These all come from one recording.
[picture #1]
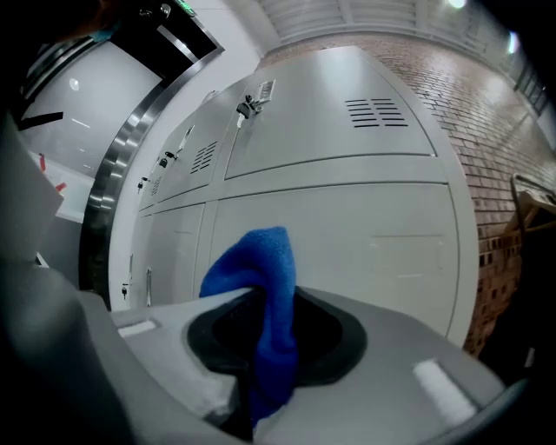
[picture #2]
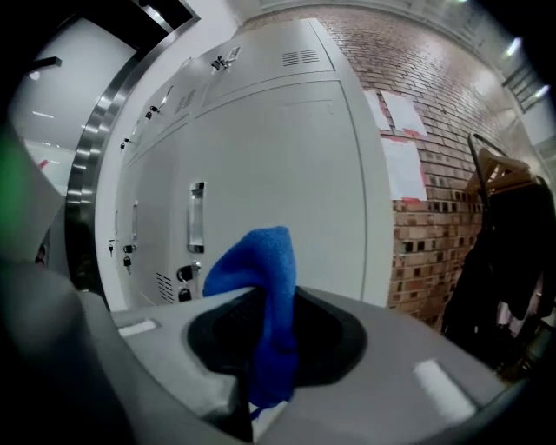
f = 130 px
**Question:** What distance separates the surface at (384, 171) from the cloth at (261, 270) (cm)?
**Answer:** 16.1 cm.

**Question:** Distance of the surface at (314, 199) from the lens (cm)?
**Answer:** 14.4 cm.

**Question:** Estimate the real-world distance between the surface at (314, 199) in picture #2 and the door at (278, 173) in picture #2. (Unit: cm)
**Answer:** 5.5 cm.

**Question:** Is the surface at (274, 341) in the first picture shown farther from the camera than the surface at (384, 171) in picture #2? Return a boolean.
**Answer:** False

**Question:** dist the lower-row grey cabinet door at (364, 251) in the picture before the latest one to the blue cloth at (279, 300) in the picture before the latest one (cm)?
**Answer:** 7.8 cm.

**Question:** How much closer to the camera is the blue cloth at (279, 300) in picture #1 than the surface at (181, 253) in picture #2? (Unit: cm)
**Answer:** 10.9 cm.

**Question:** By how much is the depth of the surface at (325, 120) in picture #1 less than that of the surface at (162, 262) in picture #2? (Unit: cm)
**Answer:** 8.3 cm.

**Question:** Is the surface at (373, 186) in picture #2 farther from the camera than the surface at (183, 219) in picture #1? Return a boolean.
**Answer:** False

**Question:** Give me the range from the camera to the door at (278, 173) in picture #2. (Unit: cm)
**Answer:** 15.6 cm.

